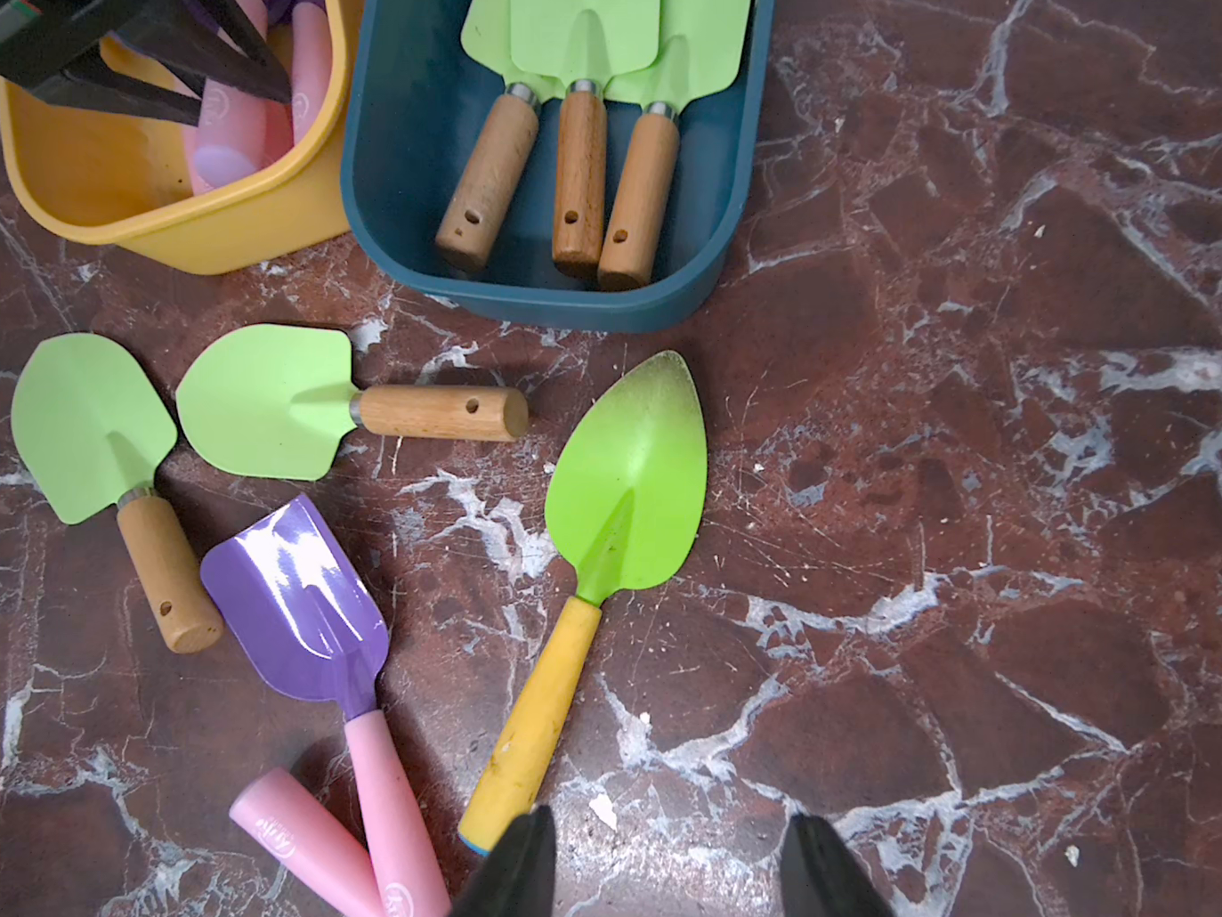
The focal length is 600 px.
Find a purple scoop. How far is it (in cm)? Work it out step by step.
Location: (302, 613)
Endpoints: (248, 527), (363, 713)
Size in pixels = √((363 - 248)² + (713 - 527)²) = 219 px
Real size ≈ 10.0 cm
Distance from the camera = focal length × real size / size in pixels = 600 × 10.0 / 219 = 27.4 cm
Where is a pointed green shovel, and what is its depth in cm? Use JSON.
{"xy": [627, 487], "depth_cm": 28.4}
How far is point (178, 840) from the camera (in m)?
0.30
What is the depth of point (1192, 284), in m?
0.26
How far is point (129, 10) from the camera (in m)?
0.21
